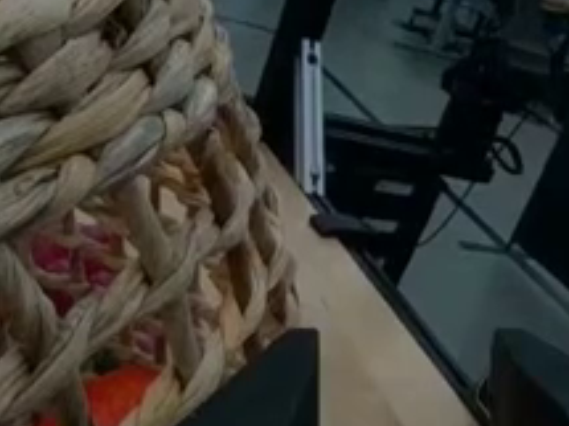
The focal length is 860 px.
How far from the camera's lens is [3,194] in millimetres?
101

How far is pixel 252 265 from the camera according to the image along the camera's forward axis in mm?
154

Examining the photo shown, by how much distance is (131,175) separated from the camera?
4.56 inches

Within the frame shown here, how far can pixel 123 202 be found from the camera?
0.392ft

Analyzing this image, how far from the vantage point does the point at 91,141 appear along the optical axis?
0.110m

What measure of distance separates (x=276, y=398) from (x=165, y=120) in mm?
53

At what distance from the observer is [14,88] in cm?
10.3

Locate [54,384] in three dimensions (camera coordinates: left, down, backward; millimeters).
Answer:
(28, 21, -107)

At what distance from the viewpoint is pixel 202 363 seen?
13.5 cm

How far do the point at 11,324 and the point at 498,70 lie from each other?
0.720 m

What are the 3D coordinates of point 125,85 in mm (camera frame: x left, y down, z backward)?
(21, -17, -116)

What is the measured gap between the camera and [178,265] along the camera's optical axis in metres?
0.129

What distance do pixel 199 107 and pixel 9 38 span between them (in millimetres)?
34

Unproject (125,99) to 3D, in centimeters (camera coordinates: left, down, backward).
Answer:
(2.1, -1.5, -11.5)

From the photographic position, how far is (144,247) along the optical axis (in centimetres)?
12.2
